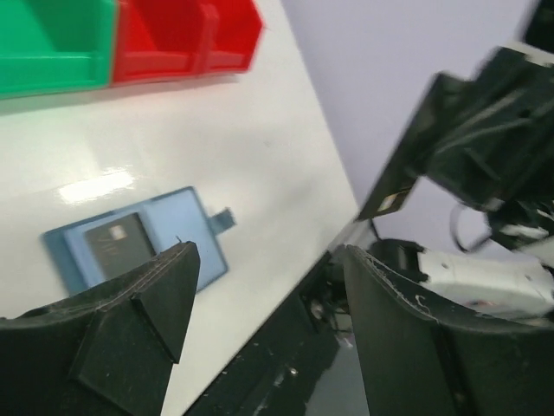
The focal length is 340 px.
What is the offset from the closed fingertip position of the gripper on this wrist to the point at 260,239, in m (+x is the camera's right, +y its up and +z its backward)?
(-0.022, -0.021, -0.300)

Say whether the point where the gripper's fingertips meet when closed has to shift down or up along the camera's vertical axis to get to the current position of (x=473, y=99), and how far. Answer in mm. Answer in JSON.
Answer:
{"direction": "up", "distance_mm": 89}

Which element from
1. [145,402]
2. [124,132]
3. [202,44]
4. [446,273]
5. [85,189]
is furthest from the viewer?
[446,273]

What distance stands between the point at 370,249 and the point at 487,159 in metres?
0.31

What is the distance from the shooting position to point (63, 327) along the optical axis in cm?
5.9

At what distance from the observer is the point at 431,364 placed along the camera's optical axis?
0.200 ft

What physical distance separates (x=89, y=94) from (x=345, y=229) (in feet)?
1.68

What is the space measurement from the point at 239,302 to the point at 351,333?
0.28 m

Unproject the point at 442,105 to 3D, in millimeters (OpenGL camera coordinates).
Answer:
(92, 60, -190)

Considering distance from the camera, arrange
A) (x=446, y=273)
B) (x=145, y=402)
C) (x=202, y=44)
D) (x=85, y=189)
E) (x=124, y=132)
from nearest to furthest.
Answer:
(x=145, y=402), (x=85, y=189), (x=124, y=132), (x=202, y=44), (x=446, y=273)

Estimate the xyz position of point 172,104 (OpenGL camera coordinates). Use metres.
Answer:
(-0.121, 0.120, -0.378)

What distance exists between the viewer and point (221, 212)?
0.38m

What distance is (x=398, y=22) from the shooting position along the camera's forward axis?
66.8 centimetres

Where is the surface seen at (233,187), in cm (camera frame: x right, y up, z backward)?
(-6.0, 3.0, -43.0)

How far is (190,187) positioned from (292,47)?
1.562ft

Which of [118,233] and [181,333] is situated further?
[118,233]

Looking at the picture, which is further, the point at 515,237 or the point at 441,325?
the point at 515,237

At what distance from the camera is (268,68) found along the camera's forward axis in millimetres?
591

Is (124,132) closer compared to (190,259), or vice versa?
(190,259)

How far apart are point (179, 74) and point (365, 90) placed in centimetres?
49.6

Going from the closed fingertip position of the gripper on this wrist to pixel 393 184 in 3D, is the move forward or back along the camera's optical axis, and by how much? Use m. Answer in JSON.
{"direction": "forward", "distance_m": 0.043}

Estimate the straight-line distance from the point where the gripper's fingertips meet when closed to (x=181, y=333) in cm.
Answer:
5.0

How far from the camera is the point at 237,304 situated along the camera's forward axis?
385mm

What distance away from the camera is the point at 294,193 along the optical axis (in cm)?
55.3

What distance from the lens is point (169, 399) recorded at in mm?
287

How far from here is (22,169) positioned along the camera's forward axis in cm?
24.0
